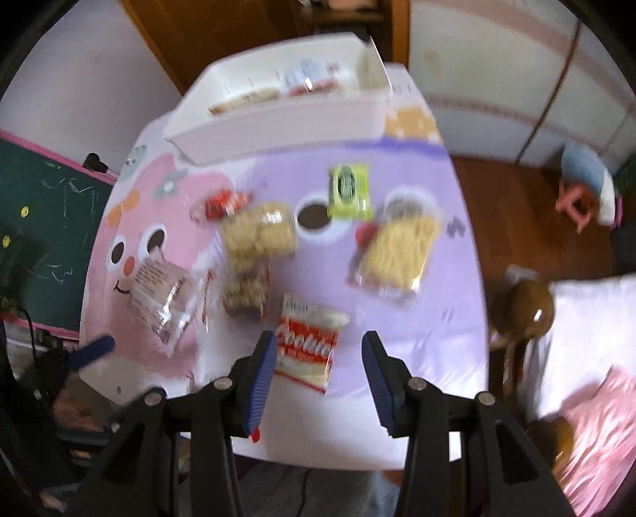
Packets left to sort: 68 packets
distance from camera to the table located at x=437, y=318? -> 21.6 cm
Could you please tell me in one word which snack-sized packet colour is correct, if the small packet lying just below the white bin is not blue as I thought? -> Green
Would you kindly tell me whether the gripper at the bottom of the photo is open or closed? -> The gripper is open, with a clear gap between its two dark fingers.
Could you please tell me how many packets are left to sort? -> There are 68 packets left to sort.
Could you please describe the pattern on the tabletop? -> The tabletop is decorated with colourful cartoon characters, including a pink one with a smiling face.
